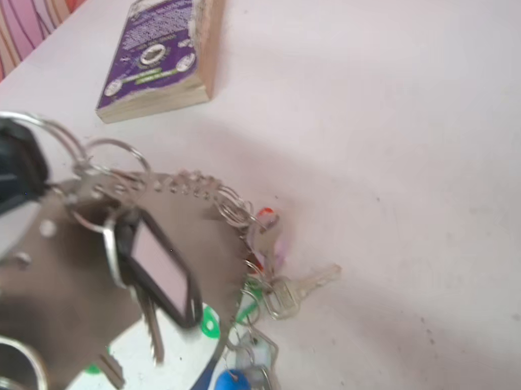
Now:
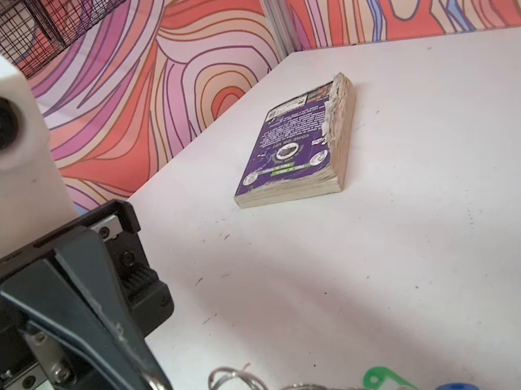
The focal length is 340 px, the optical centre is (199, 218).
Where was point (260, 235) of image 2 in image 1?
[127, 153]
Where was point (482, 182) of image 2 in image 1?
[333, 90]
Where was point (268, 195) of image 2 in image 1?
[134, 107]
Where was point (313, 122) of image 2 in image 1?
[180, 20]
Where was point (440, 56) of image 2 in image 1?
out of view
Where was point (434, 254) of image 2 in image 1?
[291, 163]
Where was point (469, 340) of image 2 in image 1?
[315, 241]
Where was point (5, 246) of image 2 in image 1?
out of view
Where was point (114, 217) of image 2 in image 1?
moved
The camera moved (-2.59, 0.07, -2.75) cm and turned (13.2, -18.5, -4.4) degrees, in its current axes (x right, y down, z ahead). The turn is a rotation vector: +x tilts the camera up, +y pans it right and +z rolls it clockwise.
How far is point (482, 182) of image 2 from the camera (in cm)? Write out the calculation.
Match in image 1: (333, 90)
Lens distortion: small, but non-square pixels can throw off triangulation
Depth by eye ≈ 28.8 cm
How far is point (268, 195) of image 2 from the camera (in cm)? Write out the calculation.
Match in image 1: (134, 107)
Lens distortion: small, but non-square pixels can throw off triangulation
Depth by eye ≈ 41.1 cm
